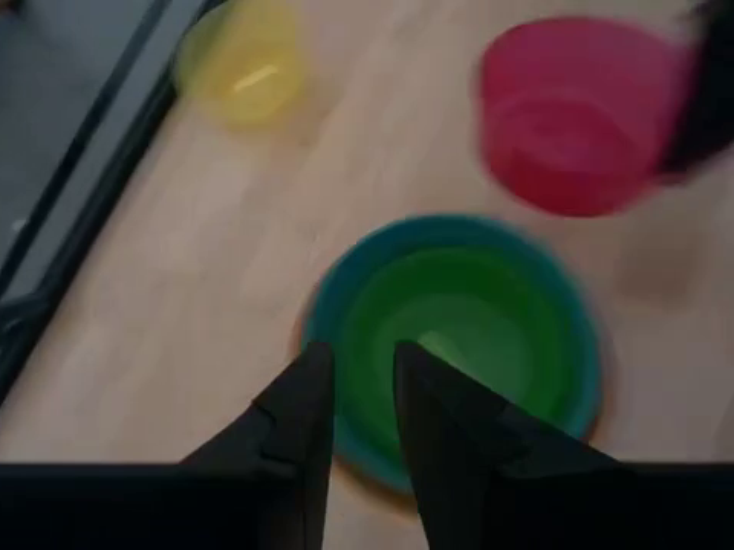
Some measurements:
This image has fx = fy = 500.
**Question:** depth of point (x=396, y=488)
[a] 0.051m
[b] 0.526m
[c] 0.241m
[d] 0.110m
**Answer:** c

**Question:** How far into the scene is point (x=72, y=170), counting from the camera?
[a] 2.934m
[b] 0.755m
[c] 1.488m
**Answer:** c

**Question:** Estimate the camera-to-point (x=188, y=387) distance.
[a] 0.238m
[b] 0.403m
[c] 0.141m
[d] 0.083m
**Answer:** b

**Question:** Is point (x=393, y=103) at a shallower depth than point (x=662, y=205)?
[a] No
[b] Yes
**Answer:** a

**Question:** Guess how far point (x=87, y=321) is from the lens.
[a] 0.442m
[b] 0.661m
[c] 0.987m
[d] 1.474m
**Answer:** a

